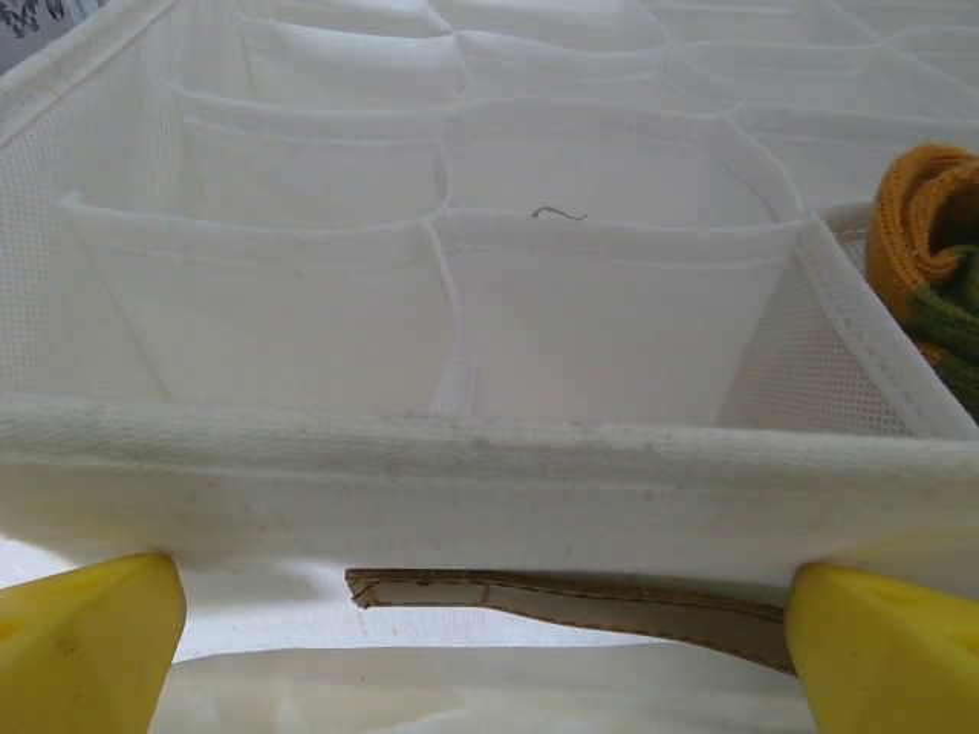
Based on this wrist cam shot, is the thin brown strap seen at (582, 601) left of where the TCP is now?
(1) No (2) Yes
1
